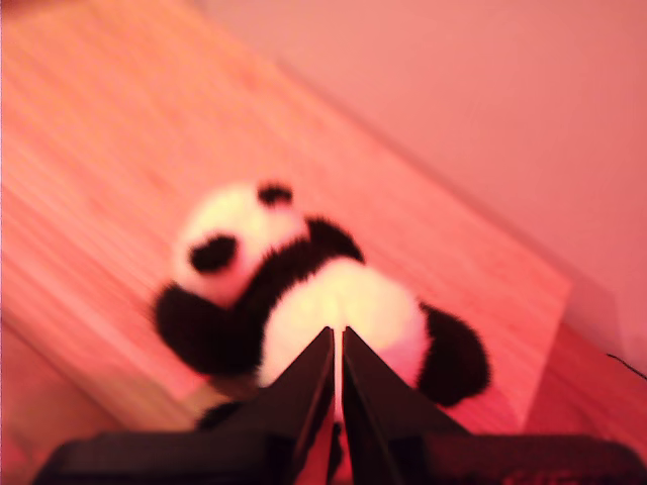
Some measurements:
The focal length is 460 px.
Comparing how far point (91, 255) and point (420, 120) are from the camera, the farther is point (420, 120).
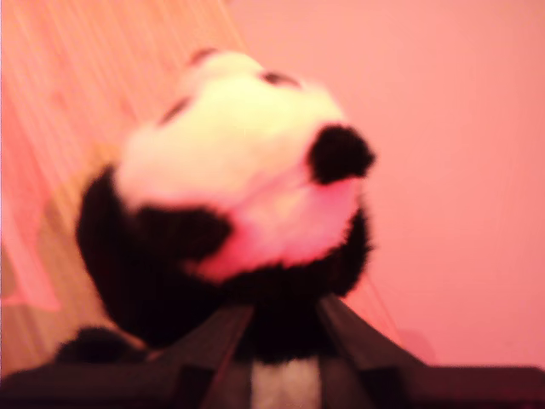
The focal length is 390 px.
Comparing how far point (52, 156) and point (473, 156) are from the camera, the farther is point (473, 156).
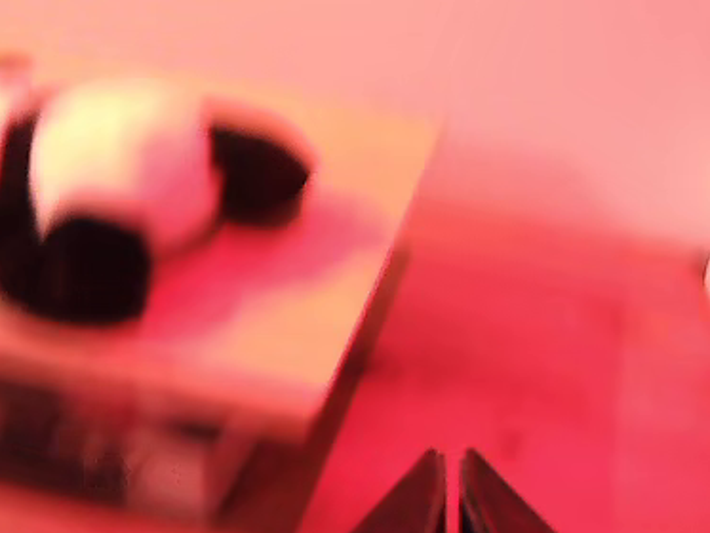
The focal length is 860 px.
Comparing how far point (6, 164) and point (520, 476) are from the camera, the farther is point (520, 476).
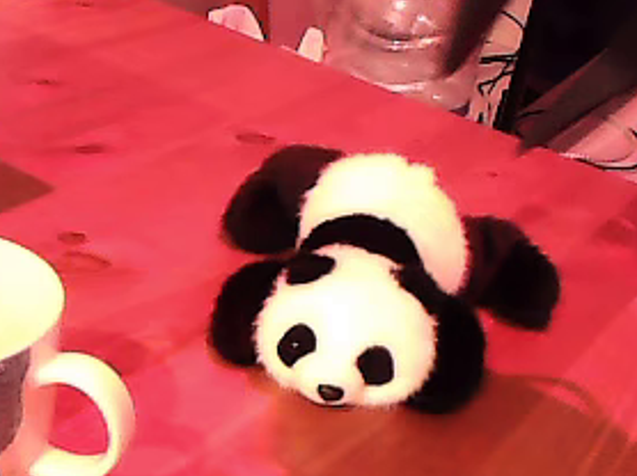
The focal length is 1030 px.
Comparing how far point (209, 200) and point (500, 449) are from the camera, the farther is point (209, 200).
